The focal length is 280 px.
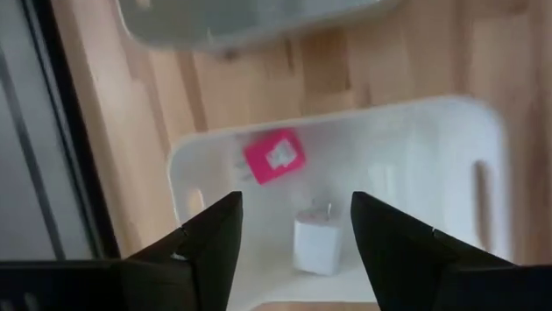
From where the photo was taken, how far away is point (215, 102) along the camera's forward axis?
0.858 feet

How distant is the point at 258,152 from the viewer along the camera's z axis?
0.223 meters

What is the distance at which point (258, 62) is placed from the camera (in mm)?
245

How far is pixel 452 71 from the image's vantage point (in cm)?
21.1

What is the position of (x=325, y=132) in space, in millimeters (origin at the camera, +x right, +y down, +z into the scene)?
(42, -19, 240)

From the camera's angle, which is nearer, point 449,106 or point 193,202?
point 449,106

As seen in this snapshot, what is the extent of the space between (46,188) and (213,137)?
20.7 cm

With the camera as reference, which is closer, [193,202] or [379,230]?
[379,230]

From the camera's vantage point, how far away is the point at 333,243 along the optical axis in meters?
0.230

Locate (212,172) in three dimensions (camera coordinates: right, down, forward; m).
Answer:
(-0.062, 0.016, 0.275)

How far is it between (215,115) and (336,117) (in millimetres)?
110

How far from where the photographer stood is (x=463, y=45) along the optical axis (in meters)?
0.206

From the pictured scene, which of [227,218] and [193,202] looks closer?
[227,218]

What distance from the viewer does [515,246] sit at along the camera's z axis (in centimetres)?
22.2

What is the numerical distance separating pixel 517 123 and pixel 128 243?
38.0cm

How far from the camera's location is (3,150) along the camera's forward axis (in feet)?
1.050

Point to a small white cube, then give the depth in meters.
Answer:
[318,244], 0.228 meters

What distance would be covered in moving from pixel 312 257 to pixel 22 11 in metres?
0.364
